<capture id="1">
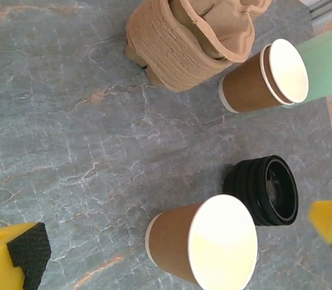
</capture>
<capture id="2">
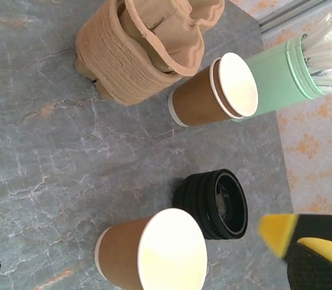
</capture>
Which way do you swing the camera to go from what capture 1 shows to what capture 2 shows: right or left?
Right.
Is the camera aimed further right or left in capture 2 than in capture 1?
Right.
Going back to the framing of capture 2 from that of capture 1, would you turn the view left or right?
Right.
